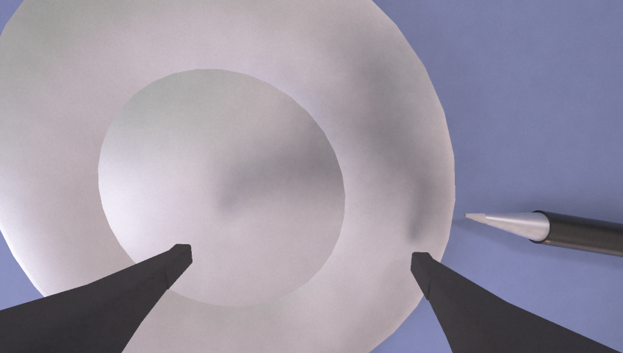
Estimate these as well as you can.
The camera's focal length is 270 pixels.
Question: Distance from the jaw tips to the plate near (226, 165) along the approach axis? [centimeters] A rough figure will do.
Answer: Looks like 2 cm.

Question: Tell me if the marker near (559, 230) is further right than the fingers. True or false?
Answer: True

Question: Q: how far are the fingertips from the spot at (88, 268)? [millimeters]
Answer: About 125 mm from the spot at (88, 268).

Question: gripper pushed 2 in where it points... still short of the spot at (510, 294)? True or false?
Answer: False

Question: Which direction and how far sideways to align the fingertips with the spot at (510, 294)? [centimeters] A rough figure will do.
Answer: 12 cm to the right, approximately.

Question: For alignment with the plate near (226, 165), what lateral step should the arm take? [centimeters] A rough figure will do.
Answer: From here, 4 cm to the left.

